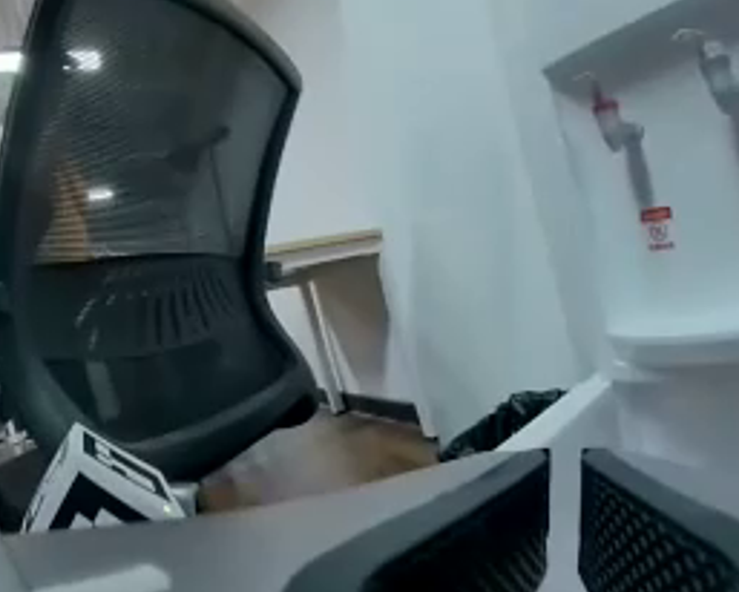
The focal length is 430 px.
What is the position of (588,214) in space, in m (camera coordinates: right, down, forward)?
(0.212, -0.082, 0.391)

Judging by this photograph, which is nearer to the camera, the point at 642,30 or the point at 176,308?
the point at 642,30

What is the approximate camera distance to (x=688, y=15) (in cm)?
24.9

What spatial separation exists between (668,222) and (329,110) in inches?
61.72

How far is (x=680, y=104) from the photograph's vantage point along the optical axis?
29.2 centimetres

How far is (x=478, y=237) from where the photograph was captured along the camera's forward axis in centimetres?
81.4

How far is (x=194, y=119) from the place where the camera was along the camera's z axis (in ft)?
1.985

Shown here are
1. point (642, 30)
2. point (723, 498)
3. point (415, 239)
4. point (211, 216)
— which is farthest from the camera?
point (415, 239)

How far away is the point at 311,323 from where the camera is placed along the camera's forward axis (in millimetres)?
2505

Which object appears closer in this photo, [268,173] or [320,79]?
[268,173]

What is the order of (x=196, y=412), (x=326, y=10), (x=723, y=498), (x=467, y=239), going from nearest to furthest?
(x=723, y=498)
(x=196, y=412)
(x=467, y=239)
(x=326, y=10)

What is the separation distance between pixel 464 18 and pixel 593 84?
1.735 feet

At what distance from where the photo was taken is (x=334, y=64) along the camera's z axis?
63.46 inches

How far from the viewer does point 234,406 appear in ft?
2.037

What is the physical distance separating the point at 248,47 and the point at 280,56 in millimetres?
80

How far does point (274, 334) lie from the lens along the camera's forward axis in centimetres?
79.1

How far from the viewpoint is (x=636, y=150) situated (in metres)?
0.343

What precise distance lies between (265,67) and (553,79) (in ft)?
1.543

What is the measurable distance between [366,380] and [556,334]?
62.74 inches

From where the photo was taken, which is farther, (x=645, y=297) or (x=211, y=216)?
(x=211, y=216)

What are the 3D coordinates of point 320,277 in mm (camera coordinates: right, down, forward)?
(-250, -94, 2385)

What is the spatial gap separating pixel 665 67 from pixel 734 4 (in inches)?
3.41

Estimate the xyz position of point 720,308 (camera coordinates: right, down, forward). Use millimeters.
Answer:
(306, 21, 303)
